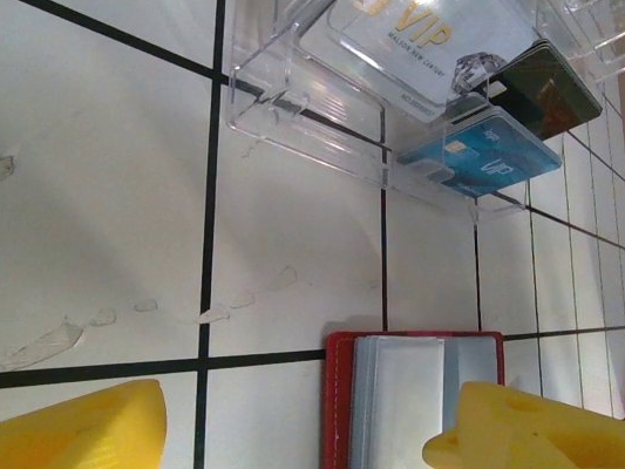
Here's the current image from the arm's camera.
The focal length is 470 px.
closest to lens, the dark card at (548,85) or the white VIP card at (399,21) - the white VIP card
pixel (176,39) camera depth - 0.154 metres
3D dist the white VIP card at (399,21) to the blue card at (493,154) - 0.103 metres
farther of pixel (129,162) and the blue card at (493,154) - the blue card at (493,154)
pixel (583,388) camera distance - 0.425 metres
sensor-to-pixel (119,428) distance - 0.072 metres
